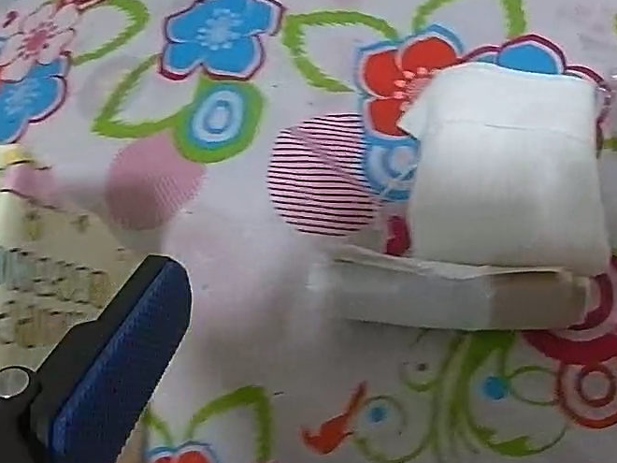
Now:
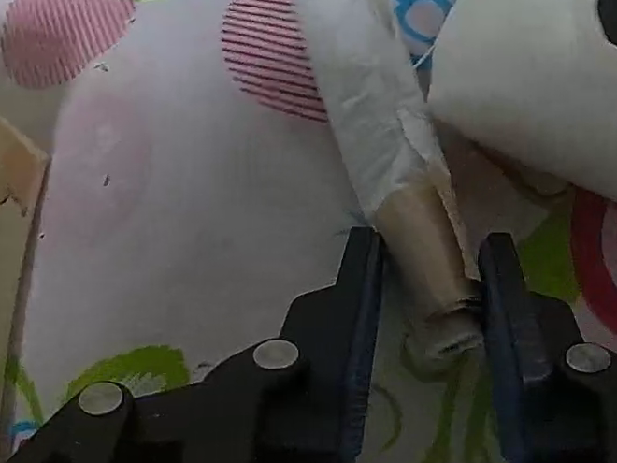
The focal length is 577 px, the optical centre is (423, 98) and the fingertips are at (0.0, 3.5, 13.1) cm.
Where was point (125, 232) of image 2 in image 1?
[222, 317]
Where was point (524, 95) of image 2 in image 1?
[467, 225]
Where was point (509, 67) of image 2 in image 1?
[453, 208]
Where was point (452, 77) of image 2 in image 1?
[418, 220]
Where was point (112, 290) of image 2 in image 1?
[215, 355]
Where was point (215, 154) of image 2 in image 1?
[275, 265]
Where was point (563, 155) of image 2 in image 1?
[499, 258]
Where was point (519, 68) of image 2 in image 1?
[460, 208]
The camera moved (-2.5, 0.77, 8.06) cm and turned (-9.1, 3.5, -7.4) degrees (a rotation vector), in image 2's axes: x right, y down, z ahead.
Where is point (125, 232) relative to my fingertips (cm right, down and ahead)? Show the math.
Same point in image 1: (222, 317)
Lens distortion: large, but it has little effect on this depth
With the camera's turn undone = (222, 317) rotated by (9.1, -3.5, 7.4) degrees = (171, 193)
Shift in x = 171 - 125 = 46 px
Pixels from centre = 171 - 423 = -252 px
Depth = (focal length * move right - pixels from centre * move ahead) / shift = (577 * (-2.5) - (-252) * 8.06) / 46 = (-1442.5 - (-2031.12)) / 46 = 588.62 / 46 = 12.8 cm
Right of the camera: about -7.5 cm
Down from the camera: about 3.4 cm
From the fingertips = (right, down, depth) - fingertips = (-7.5, 3.4, 12.8) - (0.0, 3.5, 13.1) = (-7.5, -0.1, -0.3) cm
Is that point where the fingertips would close? no
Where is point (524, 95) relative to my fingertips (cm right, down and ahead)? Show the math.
Same point in image 1: (467, 225)
Lens distortion: small
With the camera's turn undone = (467, 225) rotated by (9.1, -3.5, 7.4) degrees = (421, 134)
Shift in x = 421 - 524 = -103 px
Pixels from centre = 421 - 423 = -2 px
Depth = (focal length * move right - pixels from centre * move ahead) / shift = (577 * (-2.5) - (-2) * 8.06) / (-103) = (-1442.5 - (-16.12)) / (-103) = -1426.38 / (-103) = 13.8 cm
Right of the camera = (x - centre x) * depth / focal length = (524 - 423) * 13.8 / 577 = 2.4 cm
Down from the camera = (y - centre y) * depth / focal length = (95 - 98) * 13.8 / 577 = -0.1 cm
From the fingertips = (right, down, depth) - fingertips = (2.4, -0.1, 13.8) - (0.0, 3.5, 13.1) = (2.4, -3.6, 0.7) cm
Is that point where the fingertips would close? no
